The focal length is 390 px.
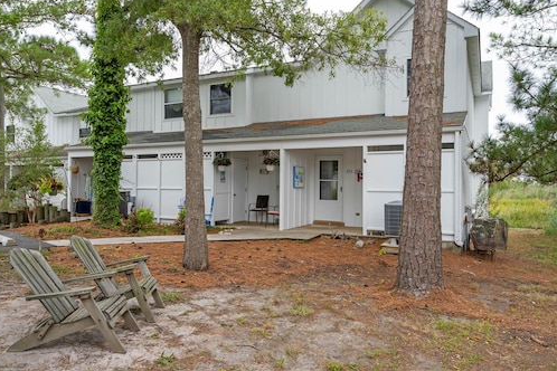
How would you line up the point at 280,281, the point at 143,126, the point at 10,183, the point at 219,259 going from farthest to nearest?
1. the point at 143,126
2. the point at 10,183
3. the point at 219,259
4. the point at 280,281

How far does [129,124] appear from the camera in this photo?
52.9 ft

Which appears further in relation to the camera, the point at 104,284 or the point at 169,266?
the point at 169,266

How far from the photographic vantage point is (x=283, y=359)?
3.35 metres

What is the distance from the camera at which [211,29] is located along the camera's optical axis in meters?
6.16

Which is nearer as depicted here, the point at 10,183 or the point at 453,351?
the point at 453,351

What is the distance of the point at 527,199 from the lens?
18356 millimetres

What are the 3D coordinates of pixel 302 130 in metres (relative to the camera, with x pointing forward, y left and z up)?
(10.78, -0.66, 1.53)

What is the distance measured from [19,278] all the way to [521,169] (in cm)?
993

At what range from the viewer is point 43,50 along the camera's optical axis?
14427 mm

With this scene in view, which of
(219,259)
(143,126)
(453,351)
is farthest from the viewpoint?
(143,126)

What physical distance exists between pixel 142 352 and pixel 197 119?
4.06 m

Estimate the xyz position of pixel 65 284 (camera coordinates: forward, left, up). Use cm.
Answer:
(389, 214, -99)

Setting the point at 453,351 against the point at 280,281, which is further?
the point at 280,281

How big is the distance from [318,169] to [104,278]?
29.7 feet

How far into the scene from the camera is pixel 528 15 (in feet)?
24.4

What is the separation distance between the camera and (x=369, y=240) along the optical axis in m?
9.55

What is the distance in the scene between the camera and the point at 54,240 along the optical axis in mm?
8830

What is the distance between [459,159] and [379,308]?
5150mm

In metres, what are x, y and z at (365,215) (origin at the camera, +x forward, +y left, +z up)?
(9.78, -2.15, -0.74)

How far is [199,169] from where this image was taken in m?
6.52

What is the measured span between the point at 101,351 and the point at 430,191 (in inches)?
160

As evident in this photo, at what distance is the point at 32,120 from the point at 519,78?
19.4m
